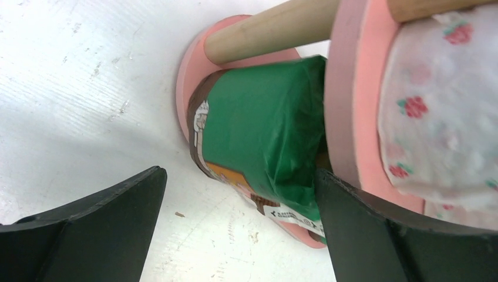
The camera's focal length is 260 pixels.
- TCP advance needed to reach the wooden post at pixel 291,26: 8 cm
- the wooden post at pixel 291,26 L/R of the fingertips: right
